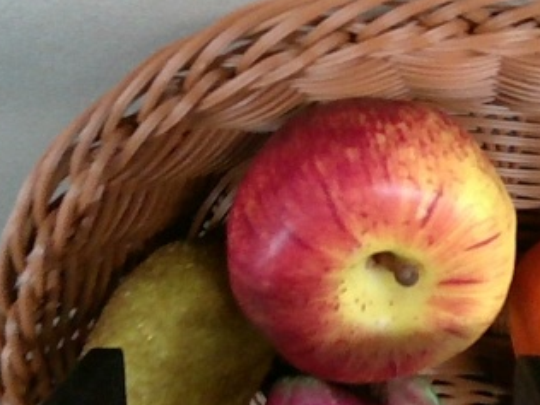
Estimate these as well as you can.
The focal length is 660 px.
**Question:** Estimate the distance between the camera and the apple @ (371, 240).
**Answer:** 5.7 inches.

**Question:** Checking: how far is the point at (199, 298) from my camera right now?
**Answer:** 7.2 inches.

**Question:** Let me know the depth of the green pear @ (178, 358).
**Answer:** 7.1 inches.

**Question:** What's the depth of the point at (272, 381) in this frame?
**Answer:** 8.1 inches.

